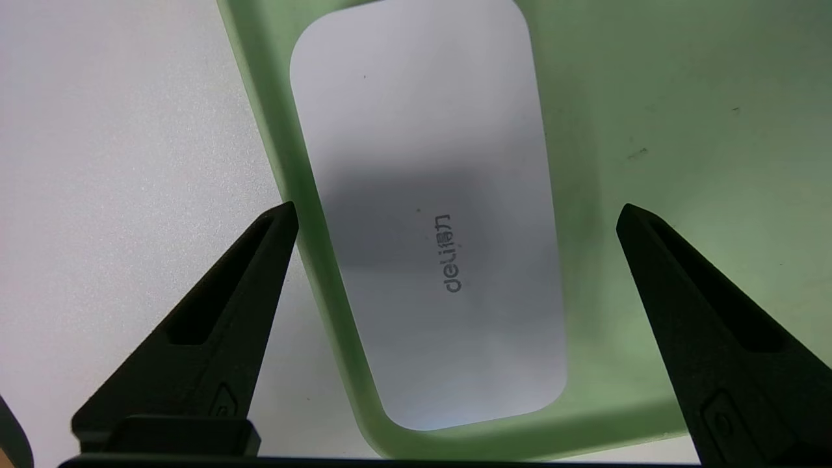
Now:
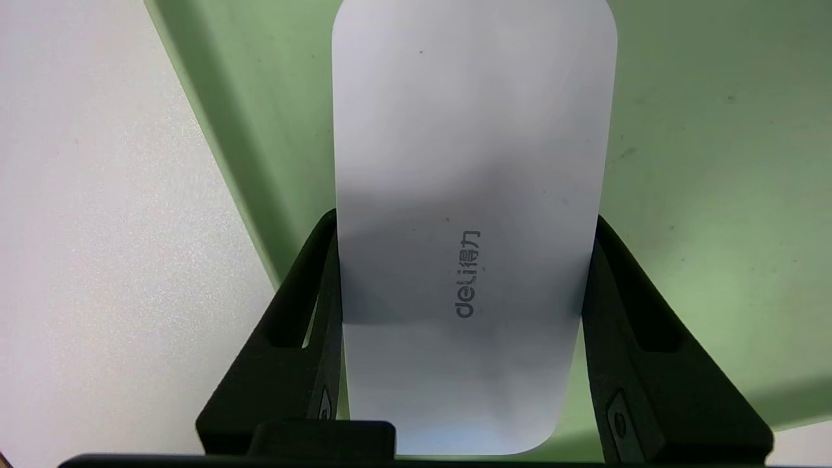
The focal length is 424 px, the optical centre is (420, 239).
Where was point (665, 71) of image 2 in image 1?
[682, 77]
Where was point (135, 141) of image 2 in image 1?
[174, 102]
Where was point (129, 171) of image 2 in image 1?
[166, 131]
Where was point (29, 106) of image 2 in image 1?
[75, 59]
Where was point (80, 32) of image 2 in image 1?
out of view
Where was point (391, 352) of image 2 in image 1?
[409, 322]
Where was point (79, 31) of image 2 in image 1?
out of view
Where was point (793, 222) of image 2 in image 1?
[788, 230]
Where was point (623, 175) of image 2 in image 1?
[635, 172]
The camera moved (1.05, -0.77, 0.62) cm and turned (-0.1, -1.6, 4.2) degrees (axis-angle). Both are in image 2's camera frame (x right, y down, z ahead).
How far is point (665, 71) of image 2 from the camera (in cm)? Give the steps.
In image 1: (682, 77)
Lens distortion: small
Without the rotation = (682, 77) rotated by (0.1, 1.6, -4.2) degrees = (686, 54)
Disparity in x = 686 − 665 = 21 px
Pixels from centre = 686 − 420 = 266 px
Depth = (focal length × move right − pixels from centre × move ahead) ÷ disparity = (424 × 1.05 − 266 × 0.62) ÷ 21 = (445.2 − 164.92) ÷ 21 = 280.28 ÷ 21 = 13.3 cm
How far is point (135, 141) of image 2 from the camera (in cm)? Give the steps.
In image 1: (174, 102)
Lens distortion: small
Without the rotation = (174, 102) rotated by (0.1, 1.6, -4.2) degrees = (180, 121)
Disparity in x = 180 − 135 = 45 px
Pixels from centre = 180 − 420 = -240 px
Depth = (focal length × move right − pixels from centre × move ahead) ÷ disparity = (424 × 1.05 − (-240) × 0.62) ÷ 45 = (445.2 − (-148.8)) ÷ 45 = 594 ÷ 45 = 13.2 cm
